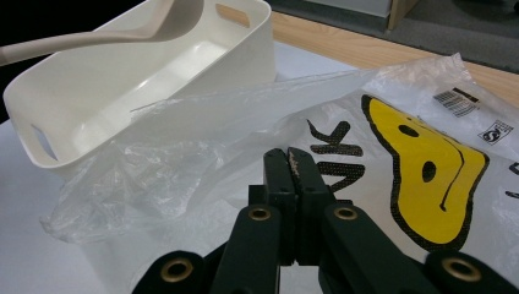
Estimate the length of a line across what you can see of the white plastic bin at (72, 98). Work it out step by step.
Actual span: about 26.5 cm
Opposite edges: (18, 133), (269, 19)
Span in pixels = sqrt((269 - 18)^2 + (133 - 19)^2) = 276 px
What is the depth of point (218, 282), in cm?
4.8
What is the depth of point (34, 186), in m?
0.330
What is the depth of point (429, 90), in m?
0.285
